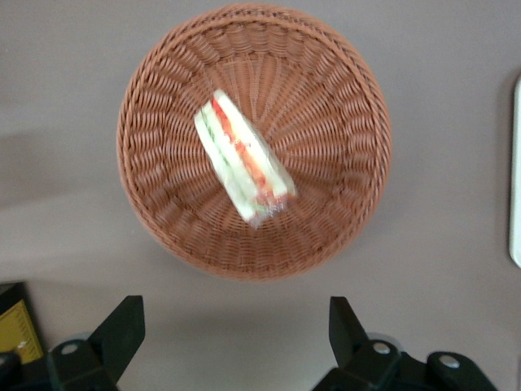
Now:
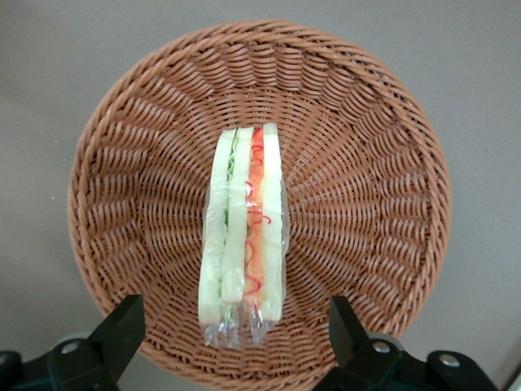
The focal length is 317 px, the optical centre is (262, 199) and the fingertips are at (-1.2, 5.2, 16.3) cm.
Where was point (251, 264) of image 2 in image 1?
[253, 173]
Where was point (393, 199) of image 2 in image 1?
[346, 105]
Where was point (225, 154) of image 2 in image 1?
[203, 128]
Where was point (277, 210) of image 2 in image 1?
[250, 136]
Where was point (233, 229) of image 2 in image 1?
[232, 163]
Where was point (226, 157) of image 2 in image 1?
[205, 129]
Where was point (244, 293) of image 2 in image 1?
[258, 189]
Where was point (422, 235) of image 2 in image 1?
[371, 124]
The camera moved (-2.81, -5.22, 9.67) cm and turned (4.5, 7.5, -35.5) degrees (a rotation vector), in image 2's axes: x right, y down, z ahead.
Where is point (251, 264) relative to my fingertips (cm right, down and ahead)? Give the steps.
Same point in image 1: (253, 173)
Lens distortion: small
With the camera's turn undone = (253, 173) rotated by (-4.5, -7.5, 35.5) degrees = (223, 183)
Parallax in y = 183 - 264 = -81 px
Pixels from centre = 183 - 199 = -16 px
Depth = (focal length × move down - pixels from centre × move ahead) / parallax = (317 × (-5.22) - (-16) × 9.67) / (-81) = (-1654.74 - (-154.72)) / (-81) = -1500.02 / (-81) = 18.5 cm
Right of the camera = (x - centre x) × depth / focal length = (251 - 262) × 18.5 / 317 = -0.6 cm
Down from the camera = (y - centre y) × depth / focal length = (264 - 199) × 18.5 / 317 = 3.8 cm
Offset = (right, down, depth) - fingertips = (-0.6, 3.8, 18.5) - (-1.2, 5.2, 16.3) = (0.6, -1.4, 2.2) cm
Between the fingers? no
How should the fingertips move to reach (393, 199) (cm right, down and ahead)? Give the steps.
Same point in image 1: (346, 105)
Lens distortion: small
With the camera's turn undone = (346, 105) rotated by (-4.5, -7.5, 35.5) degrees = (334, 183)
Parallax in x = 334 - 393 = -59 px
Pixels from centre = 334 - 262 = 72 px
Depth = (focal length × move right - pixels from centre × move ahead) / parallax = (317 × (-2.81) - 72 × 9.67) / (-59) = (-890.77 - 696.24) / (-59) = -1587.01 / (-59) = 26.9 cm
Right of the camera = (x - centre x) × depth / focal length = (393 - 262) × 26.9 / 317 = 11.1 cm
Down from the camera = (y - centre y) × depth / focal length = (199 - 199) × 26.9 / 317 = 0.0 cm
Offset = (right, down, depth) - fingertips = (11.1, 0.0, 26.9) - (-1.2, 5.2, 16.3) = (12.3, -5.2, 10.6) cm
Between the fingers? no
